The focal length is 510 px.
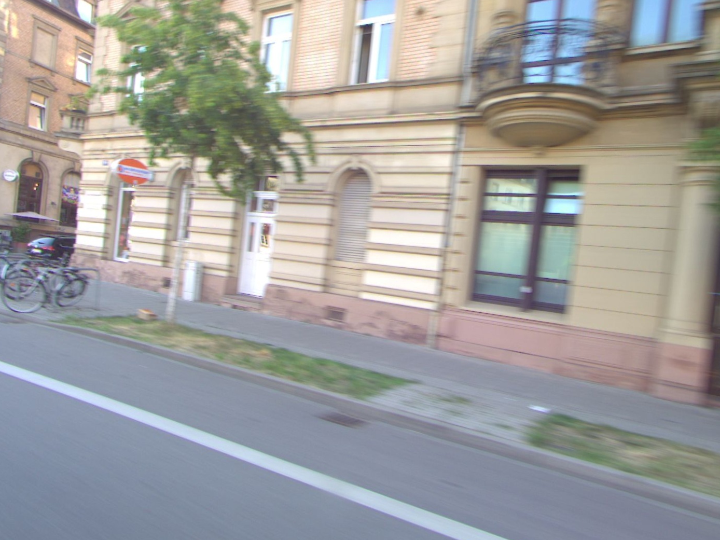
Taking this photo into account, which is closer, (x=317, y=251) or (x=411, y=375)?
(x=411, y=375)

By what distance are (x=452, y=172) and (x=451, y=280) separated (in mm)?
2086

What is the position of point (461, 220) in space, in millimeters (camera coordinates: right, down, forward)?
(1985, -932, 9882)

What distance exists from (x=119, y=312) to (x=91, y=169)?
8317 mm

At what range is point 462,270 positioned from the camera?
32.2ft

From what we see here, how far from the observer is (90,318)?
9897 millimetres

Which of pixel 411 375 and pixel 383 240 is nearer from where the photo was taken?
pixel 411 375

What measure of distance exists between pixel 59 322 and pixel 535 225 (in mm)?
8782

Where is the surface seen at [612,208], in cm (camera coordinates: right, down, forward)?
(417, -98, 832)

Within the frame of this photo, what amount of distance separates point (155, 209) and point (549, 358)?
1184 cm

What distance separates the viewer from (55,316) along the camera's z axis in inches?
393

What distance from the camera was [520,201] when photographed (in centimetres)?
989

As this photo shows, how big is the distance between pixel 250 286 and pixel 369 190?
4.33 m

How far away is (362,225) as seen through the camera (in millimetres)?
11750

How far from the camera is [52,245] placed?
21851mm

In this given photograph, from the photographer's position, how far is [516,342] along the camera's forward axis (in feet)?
29.8

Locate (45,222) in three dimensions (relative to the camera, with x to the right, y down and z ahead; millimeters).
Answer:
(-18032, -2638, 30191)

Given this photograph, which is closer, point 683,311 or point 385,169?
point 683,311

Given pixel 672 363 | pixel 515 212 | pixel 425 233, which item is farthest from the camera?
pixel 425 233

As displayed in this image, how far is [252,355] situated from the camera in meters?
7.96

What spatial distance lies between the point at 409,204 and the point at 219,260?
232 inches

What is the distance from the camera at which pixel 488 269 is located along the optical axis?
1000 centimetres

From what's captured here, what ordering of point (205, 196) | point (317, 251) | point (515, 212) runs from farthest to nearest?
point (205, 196)
point (317, 251)
point (515, 212)
